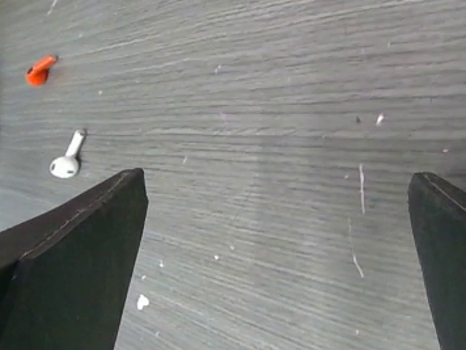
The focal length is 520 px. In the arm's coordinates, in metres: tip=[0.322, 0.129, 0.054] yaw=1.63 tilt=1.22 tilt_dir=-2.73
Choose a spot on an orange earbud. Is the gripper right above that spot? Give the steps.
Orange earbud: at (38, 72)
Going straight down, the gripper lands at: (360, 190)
Offset right in the image ≈ -0.276 m
Offset up in the image ≈ 0.098 m
Image right, in the arm's axes = (cos(yaw), sin(yaw)) = (cos(1.63), sin(1.63)) = (-0.059, 0.998)
Image up, in the arm's axes = (-sin(yaw), cos(yaw)) = (-0.998, -0.059)
Move = offset right × image right + offset up × image up = -0.276 × (-0.059, 0.998) + 0.098 × (-0.998, -0.059) = (-0.082, -0.281) m
New position = tip + move = (0.322, 0.129) + (-0.082, -0.281) = (0.240, -0.152) m
Length of the move = √((-0.082)² + (-0.281)²) = 0.293 m
Lined up (within 0.02 m)? 0.293 ≥ 0.02, so no
